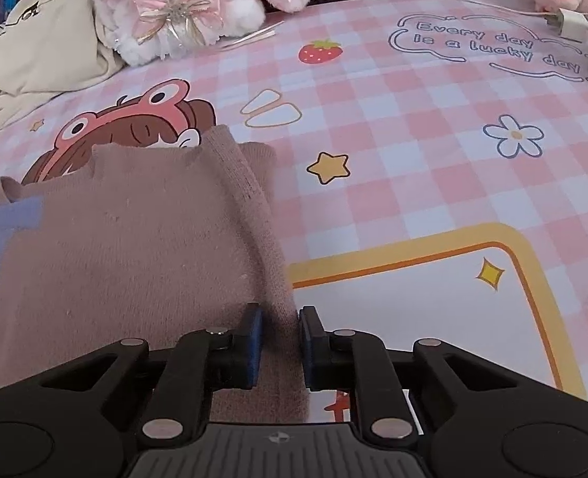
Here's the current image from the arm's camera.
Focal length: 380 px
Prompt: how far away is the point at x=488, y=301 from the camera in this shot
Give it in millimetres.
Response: About 168 millimeters

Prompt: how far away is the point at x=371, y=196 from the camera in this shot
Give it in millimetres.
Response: About 214 millimeters

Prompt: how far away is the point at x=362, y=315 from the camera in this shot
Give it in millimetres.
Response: About 177 millimeters

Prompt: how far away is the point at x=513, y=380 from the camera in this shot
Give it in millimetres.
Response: About 70 millimeters

